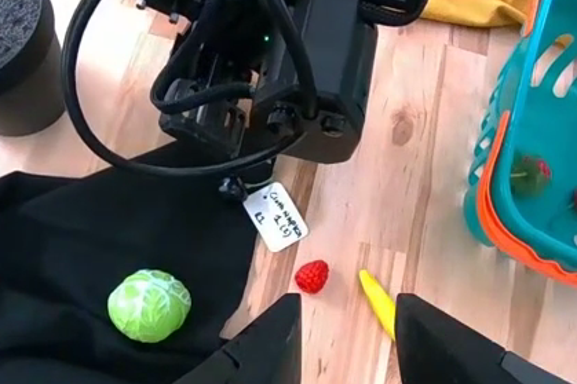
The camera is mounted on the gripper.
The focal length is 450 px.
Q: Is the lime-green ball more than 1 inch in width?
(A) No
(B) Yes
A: B
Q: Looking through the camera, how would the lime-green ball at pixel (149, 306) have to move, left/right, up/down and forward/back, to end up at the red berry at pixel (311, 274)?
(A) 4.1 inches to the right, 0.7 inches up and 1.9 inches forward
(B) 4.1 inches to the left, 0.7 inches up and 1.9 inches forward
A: A
